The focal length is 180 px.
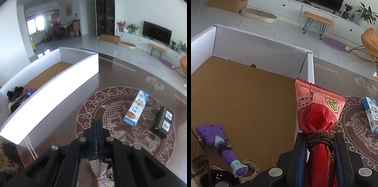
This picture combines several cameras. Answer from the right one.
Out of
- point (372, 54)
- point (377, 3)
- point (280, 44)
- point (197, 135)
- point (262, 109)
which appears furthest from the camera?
point (377, 3)

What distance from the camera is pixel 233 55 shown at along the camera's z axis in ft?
1.753

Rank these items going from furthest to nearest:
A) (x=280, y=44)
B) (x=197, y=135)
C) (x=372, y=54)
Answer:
(x=372, y=54), (x=280, y=44), (x=197, y=135)

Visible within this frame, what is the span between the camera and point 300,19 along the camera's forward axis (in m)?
2.791

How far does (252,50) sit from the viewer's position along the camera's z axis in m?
0.521

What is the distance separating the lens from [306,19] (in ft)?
9.071

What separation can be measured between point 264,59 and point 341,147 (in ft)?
1.533

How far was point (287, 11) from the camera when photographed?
2764 mm

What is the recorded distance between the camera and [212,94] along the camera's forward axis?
41.2 cm

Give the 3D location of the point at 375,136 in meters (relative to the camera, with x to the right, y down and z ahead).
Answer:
(0.256, 0.127, 0.447)

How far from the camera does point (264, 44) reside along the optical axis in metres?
0.510

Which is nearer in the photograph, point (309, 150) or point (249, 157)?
point (309, 150)

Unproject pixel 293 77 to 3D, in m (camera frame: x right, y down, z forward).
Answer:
(0.029, -0.050, 0.561)

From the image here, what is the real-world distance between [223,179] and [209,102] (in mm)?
210

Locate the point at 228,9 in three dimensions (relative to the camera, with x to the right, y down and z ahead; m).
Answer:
(-0.983, -1.360, 2.601)

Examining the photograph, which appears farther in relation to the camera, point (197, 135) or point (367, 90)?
point (367, 90)

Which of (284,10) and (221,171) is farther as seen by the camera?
(284,10)

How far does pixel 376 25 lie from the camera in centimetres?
269.8

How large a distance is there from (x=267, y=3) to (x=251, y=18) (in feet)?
1.477

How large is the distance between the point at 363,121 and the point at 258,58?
1.227ft

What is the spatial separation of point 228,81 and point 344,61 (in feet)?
6.642

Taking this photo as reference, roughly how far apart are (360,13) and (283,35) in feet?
4.818

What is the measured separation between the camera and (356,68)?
214.0 centimetres
